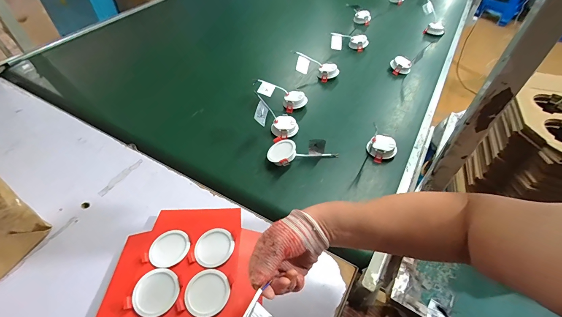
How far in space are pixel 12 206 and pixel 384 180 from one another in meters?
0.728

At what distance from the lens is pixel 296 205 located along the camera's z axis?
2.002 feet

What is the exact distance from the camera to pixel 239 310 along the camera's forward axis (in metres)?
0.442

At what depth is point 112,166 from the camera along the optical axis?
26.38 inches

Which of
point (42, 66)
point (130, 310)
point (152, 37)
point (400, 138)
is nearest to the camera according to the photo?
point (130, 310)

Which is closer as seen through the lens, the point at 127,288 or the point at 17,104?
the point at 127,288

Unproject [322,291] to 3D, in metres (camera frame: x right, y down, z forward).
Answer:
(0.075, 0.237, 0.497)

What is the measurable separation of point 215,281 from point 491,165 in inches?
21.19

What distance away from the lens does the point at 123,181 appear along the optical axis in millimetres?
648

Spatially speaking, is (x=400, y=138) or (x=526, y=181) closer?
(x=526, y=181)

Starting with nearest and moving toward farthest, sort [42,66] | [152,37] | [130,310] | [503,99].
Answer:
[503,99], [130,310], [42,66], [152,37]

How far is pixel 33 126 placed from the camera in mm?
757

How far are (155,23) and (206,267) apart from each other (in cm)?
148.6

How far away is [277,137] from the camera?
27.65 inches

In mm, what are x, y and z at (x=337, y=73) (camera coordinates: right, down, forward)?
(192, -288, 952)

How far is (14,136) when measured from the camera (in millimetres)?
731

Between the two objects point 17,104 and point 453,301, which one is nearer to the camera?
point 453,301

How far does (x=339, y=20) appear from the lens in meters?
1.294

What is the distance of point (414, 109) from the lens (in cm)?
85.3

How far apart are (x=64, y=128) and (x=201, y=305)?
2.045 ft

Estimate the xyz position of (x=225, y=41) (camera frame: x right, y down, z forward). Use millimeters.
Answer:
(-305, -637, 1528)

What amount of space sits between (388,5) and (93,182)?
1.595 metres

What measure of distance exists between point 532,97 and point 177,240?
0.756 meters
